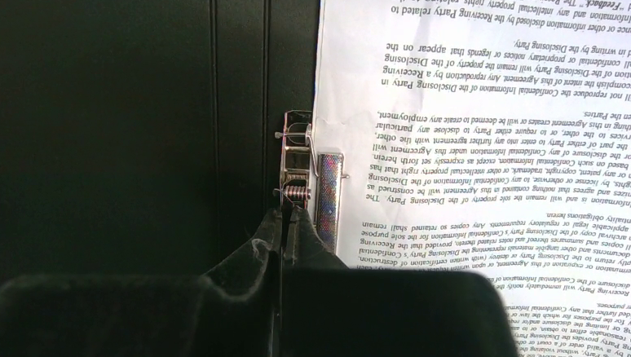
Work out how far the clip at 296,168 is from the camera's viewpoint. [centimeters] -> 14.8 centimeters
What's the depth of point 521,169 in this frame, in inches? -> 6.3 inches
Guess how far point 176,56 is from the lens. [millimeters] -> 130 millimeters
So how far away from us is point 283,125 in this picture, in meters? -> 0.143 meters
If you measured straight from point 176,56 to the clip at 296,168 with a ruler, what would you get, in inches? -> 2.5 inches
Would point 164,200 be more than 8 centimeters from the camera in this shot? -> Yes
